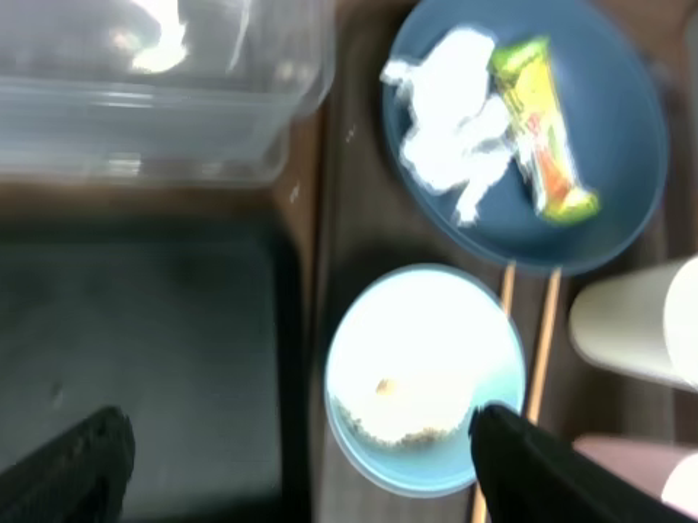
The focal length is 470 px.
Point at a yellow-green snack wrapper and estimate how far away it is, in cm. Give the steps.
Position in the image: (564, 202)
Edge pixels: (515, 45), (571, 222)
Span in pixels = √((571 − 515)² + (222 − 45)²) = 186 px
Physical span ≈ 13.2 cm
Distance = focal length × physical span ÷ span in pixels = 470 × 13.2 ÷ 186 = 33.4 cm
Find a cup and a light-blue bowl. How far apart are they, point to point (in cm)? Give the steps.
Cup: pixel (665, 320), depth ≈ 25.6 cm
Light-blue bowl: pixel (426, 292), depth ≈ 28.5 cm
Difference across the image ≈ 12.5 cm
Depth difference = 28.5 − 25.6 = 2.9 cm
Total distance = √(difference across the image² + depth difference²) = √(12.5² + 2.9²) = 12.8 cm
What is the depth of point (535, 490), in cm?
6.9
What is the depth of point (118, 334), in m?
0.27
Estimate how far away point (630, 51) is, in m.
0.32
